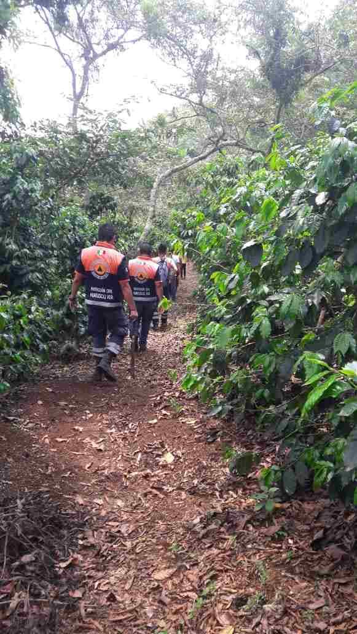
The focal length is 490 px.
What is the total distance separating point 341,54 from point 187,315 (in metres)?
8.46

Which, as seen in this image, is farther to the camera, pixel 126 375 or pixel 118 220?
pixel 118 220

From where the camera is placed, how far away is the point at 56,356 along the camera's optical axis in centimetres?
730

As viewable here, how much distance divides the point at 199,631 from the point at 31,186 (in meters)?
5.31

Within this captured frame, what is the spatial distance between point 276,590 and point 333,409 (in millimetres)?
1039

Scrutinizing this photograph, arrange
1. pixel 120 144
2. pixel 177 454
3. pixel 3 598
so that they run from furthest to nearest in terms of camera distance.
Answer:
pixel 120 144
pixel 177 454
pixel 3 598

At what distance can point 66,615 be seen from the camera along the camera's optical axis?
2.57 metres

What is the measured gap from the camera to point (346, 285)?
2.88 meters

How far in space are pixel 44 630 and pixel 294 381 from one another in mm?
2996

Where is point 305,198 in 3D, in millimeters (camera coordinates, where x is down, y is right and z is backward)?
(-681, 728, -2811)

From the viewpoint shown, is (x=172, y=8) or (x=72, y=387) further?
(x=172, y=8)

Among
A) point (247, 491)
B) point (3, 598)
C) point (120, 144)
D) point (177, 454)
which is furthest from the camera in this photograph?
point (120, 144)

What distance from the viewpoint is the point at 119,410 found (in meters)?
5.45

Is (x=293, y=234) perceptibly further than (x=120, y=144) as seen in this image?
No

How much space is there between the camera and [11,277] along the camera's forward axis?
21.8ft

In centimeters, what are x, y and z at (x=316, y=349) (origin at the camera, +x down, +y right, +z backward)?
(18, 76, -271)

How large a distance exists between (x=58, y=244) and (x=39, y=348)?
221 cm

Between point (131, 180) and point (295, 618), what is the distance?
1020 cm

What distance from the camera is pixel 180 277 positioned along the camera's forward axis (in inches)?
803

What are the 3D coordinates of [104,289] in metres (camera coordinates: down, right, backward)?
(-0.35, -0.93, -6.12)

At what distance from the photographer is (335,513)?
10.5ft

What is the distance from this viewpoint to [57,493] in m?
3.63

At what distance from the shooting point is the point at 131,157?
9820 millimetres
